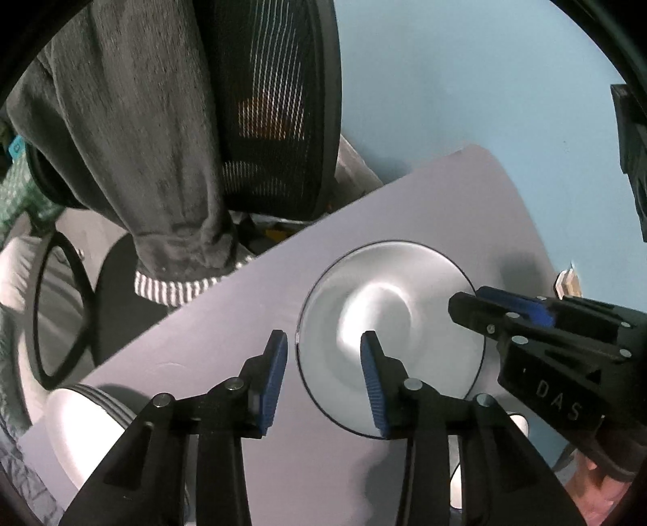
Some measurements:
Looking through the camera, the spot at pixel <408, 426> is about 6.0 centimeters away.
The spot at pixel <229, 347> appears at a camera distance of 17.6 centimeters.
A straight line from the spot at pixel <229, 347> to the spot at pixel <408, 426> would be 15.1 centimeters long.
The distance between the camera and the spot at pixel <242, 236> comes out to 40.8 centimeters.
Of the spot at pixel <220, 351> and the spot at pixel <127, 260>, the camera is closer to the spot at pixel <220, 351>.
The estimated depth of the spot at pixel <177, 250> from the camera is 36.3 centimeters.
